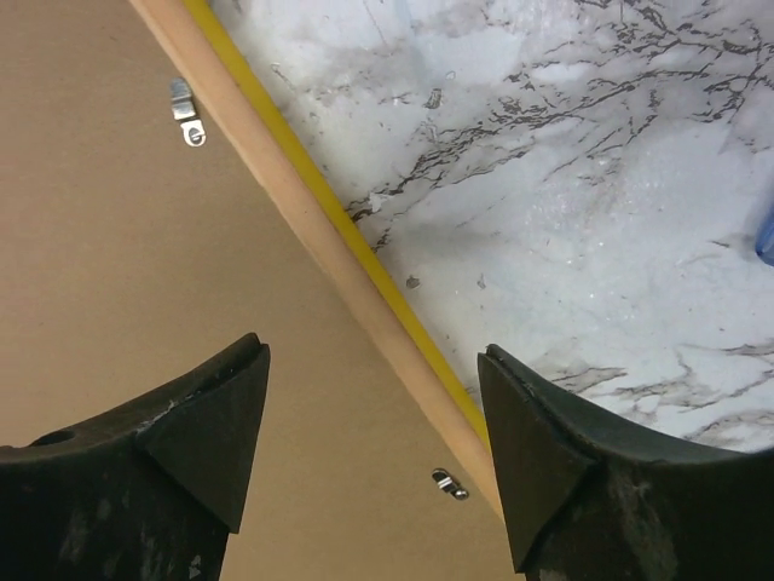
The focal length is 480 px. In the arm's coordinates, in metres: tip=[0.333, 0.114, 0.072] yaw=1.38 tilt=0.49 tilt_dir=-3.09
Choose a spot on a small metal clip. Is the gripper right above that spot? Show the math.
Small metal clip: at (184, 109)
Where the gripper would land: (394, 292)
Error right in the picture: about -0.078 m
Error up in the picture: about 0.072 m
Picture right, in the arm's axes = (cos(yaw), sin(yaw)) = (cos(1.38), sin(1.38)) = (0.190, 0.982)
Picture up, in the arm's axes = (-sin(yaw), cos(yaw)) = (-0.982, 0.190)
Move = error right * picture right + error up * picture up = -0.078 * (0.190, 0.982) + 0.072 * (-0.982, 0.190) = (-0.086, -0.063) m
Goal = tip + move = (0.333, 0.114) + (-0.086, -0.063) = (0.247, 0.051) m
Length of the move = sqrt((-0.086)^2 + (-0.063)^2) = 0.107 m
Lined up (within 0.02 m)? 0.107 >= 0.02, so no
